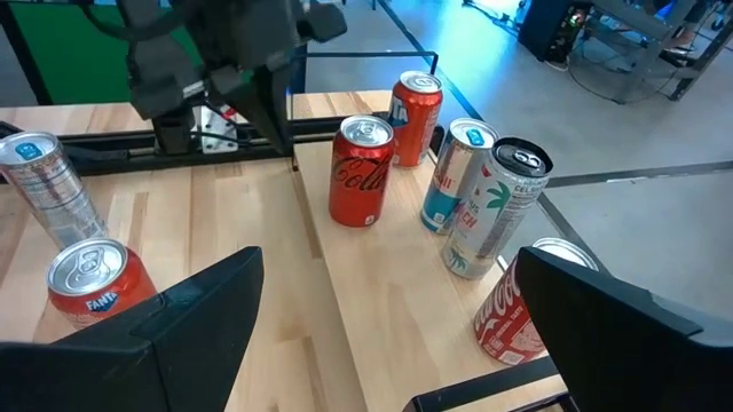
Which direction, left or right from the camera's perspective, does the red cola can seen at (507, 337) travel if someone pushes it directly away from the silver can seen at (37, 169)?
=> Right
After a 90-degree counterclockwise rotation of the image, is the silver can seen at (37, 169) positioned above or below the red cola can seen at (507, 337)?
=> Below
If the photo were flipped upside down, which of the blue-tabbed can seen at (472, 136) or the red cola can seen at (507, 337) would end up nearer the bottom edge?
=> The blue-tabbed can
